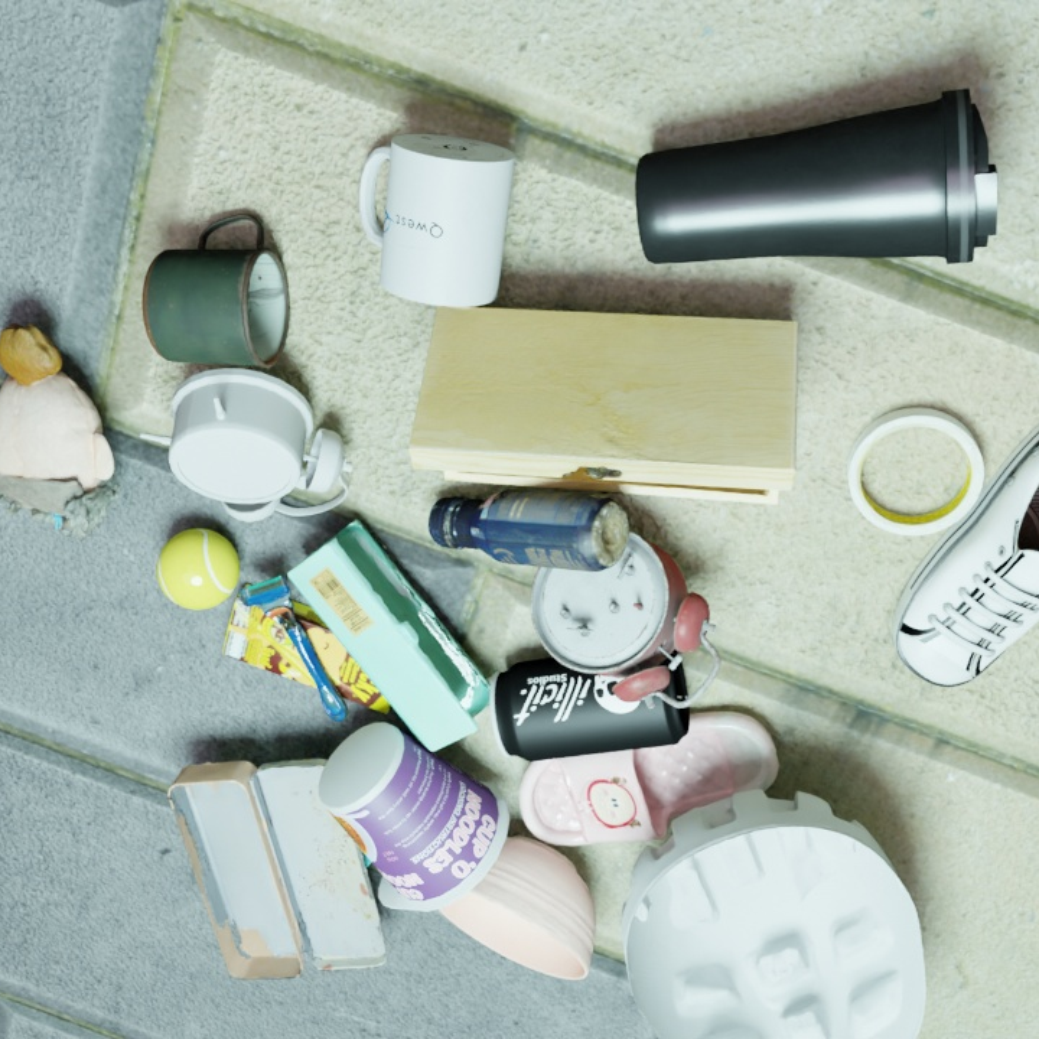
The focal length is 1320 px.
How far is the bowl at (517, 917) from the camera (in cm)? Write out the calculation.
Edges: (466, 893), (588, 974)
Real size ≈ 12.5 cm
Size in pixels = √((588 − 466)² + (974 − 893)²) = 146 px
Depth = focal length × real size / size in pixels = 1320 × 12.5 / 146 = 113.0 cm
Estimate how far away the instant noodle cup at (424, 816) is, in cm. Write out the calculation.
Edges: (324, 767), (486, 874)
Real size ≈ 15.8 cm
Size in pixels = √((486 − 324)² + (874 − 767)²) = 194 px
Depth = focal length × real size / size in pixels = 1320 × 15.8 / 194 = 107.5 cm
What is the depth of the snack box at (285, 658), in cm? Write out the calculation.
Edges: (223, 641), (388, 702)
Real size ≈ 14.6 cm
Size in pixels = √((388 − 223)² + (702 − 641)²) = 176 px
Depth = focal length × real size / size in pixels = 1320 × 14.6 / 176 = 109.5 cm
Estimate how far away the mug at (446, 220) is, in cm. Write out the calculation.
Edges: (436, 134), (436, 306)
Real size ≈ 11.9 cm
Size in pixels = 306 − 134 = 172 px
Depth = focal length × real size / size in pixels = 1320 × 11.9 / 172 = 91.3 cm
